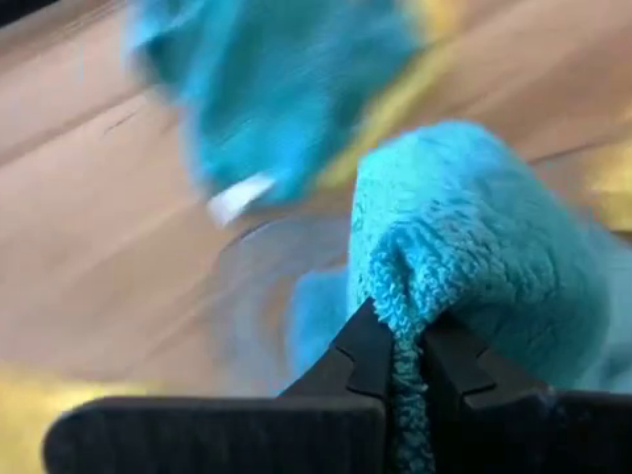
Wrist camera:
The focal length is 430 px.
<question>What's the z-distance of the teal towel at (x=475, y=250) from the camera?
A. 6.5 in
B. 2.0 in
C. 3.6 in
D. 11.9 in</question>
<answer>C.</answer>
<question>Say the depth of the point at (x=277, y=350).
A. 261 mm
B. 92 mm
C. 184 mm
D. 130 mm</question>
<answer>A.</answer>
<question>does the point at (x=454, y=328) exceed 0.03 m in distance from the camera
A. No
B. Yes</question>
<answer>B.</answer>
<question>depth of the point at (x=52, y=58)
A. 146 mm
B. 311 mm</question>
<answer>B.</answer>
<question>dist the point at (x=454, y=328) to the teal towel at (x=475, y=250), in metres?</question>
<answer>0.020 m</answer>
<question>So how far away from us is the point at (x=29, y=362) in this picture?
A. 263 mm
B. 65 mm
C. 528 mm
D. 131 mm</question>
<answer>A.</answer>
